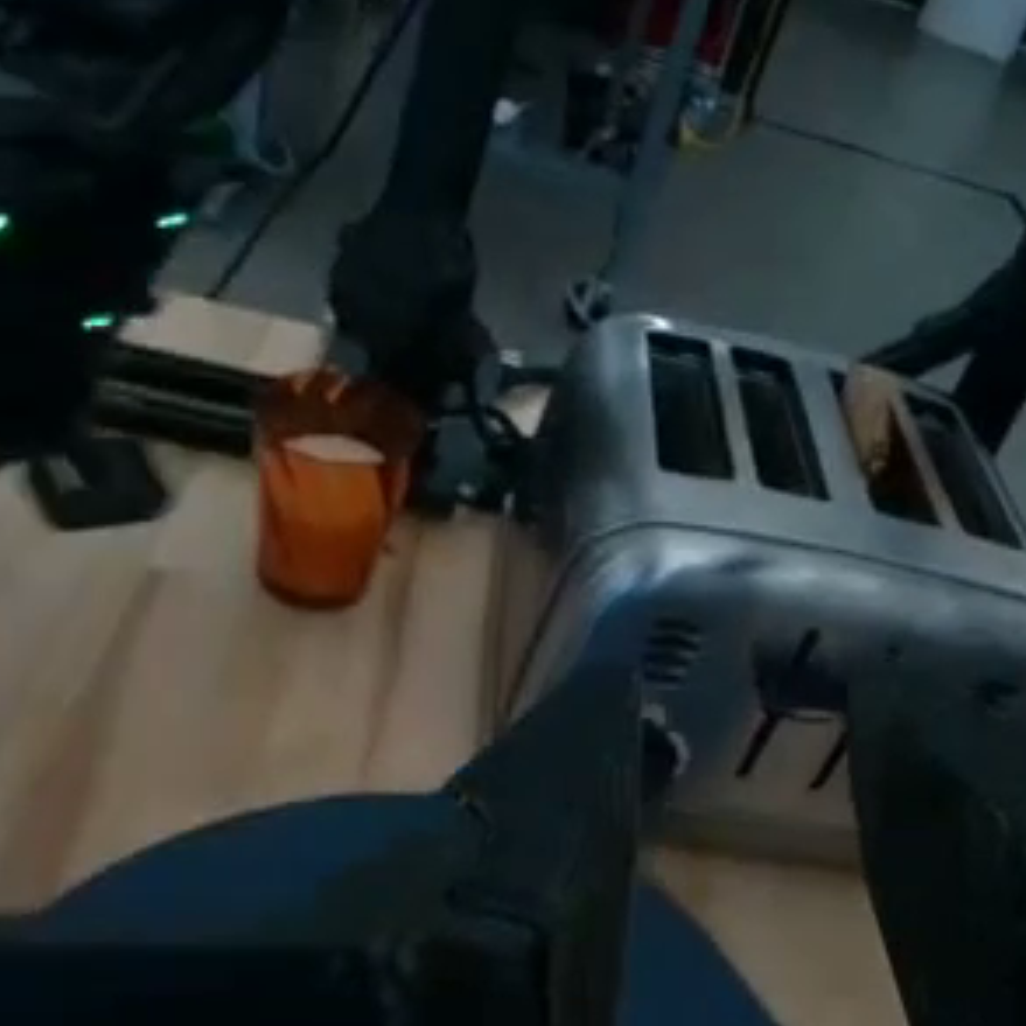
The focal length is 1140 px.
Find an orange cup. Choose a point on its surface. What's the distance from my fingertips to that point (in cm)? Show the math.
Where the fingertips would meet: at (764, 717), depth ≈ 11.0 cm
Orange cup: at (337, 425), depth ≈ 66.5 cm
Ahead = object depth - fingertip depth = 66.5 - 11.0 = 55.5 cm
Right of the fingertips ≈ -19.8 cm
Down from the fingertips ≈ -7.4 cm
Total distance = √(ahead² + right² + down²) = √(55.5² + (-19.8)² + (-7.4)²) = 59.4 cm
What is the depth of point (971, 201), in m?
4.79
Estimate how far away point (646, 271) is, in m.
3.21
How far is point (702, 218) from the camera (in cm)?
368.6
